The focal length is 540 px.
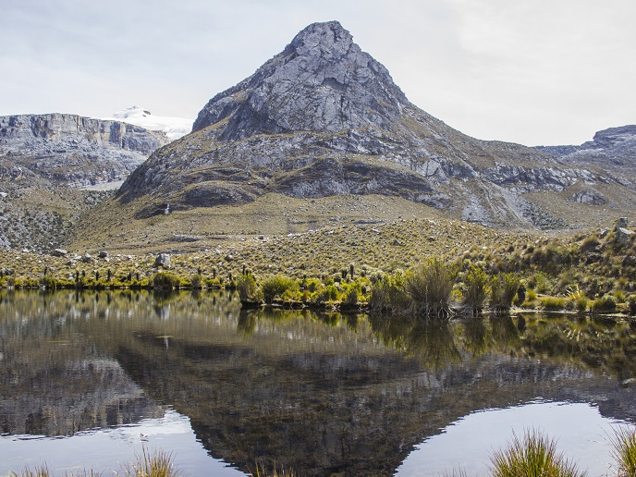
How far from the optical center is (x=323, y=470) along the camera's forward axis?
7.81m

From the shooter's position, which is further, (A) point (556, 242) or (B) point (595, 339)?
(A) point (556, 242)

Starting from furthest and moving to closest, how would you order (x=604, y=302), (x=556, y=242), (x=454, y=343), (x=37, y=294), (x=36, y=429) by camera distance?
1. (x=37, y=294)
2. (x=556, y=242)
3. (x=604, y=302)
4. (x=454, y=343)
5. (x=36, y=429)

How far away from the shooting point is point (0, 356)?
17657mm

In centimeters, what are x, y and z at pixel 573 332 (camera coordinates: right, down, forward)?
(977, 359, 2074)

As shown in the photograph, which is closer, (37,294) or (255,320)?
(255,320)

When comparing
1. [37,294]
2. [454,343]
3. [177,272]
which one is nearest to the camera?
[454,343]

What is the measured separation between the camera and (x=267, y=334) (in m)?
21.8

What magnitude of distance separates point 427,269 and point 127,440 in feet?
67.2

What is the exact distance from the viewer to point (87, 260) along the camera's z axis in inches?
2989

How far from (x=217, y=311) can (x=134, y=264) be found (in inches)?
1685

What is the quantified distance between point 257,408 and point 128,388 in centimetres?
400

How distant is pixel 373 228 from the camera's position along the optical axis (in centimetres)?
6185

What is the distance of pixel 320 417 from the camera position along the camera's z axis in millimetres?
10215

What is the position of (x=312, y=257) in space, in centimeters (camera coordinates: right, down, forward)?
(-52, 195, 5584)

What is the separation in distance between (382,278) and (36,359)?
72.1 ft

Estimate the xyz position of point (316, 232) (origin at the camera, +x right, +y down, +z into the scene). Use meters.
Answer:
(-0.17, -0.75, 68.81)

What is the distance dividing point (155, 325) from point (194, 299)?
50.2ft

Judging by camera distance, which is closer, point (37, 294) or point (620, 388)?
point (620, 388)

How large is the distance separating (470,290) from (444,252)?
60.1ft

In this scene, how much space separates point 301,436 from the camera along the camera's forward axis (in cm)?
915

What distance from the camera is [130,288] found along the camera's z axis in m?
54.7

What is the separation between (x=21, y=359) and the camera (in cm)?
1712
